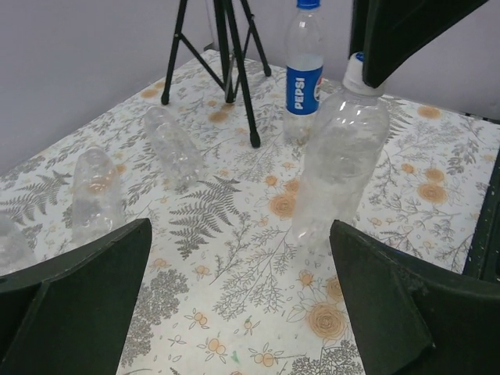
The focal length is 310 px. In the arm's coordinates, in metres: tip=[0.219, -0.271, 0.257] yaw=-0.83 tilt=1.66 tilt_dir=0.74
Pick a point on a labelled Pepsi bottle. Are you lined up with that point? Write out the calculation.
Labelled Pepsi bottle: at (304, 77)
Where the gripper would land, going straight down: (257, 367)
Offset right in the picture ≈ 0.082 m
Offset up in the picture ≈ 0.344 m
Picture right, in the arm's axes = (cos(yaw), sin(yaw)) = (cos(-0.83), sin(-0.83)) = (0.675, -0.738)
Picture up, in the arm's axes = (-sin(yaw), cos(yaw)) = (0.738, 0.675)
Move = offset right × picture right + offset up × picture up = 0.082 × (0.675, -0.738) + 0.344 × (0.738, 0.675) = (0.309, 0.172) m
Goal = tip + move = (0.219, -0.271) + (0.309, 0.172) = (0.528, -0.099) m
Distance to move = √(0.309² + 0.172²) = 0.354 m
Lined up (within 0.02 m)? 0.354 ≥ 0.02, so no
